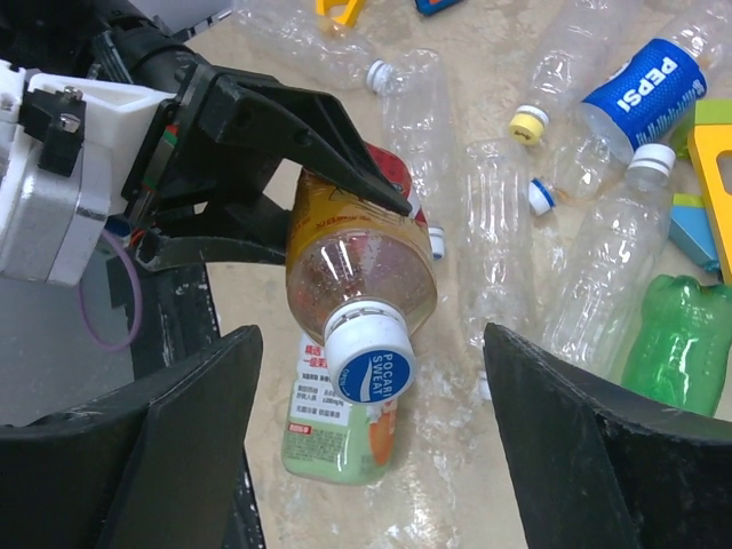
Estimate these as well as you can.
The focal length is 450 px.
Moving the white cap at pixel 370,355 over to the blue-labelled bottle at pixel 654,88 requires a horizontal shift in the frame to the right.
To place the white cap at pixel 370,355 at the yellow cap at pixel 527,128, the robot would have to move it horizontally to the right in the image.
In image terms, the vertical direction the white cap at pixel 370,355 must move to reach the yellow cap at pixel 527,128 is up.
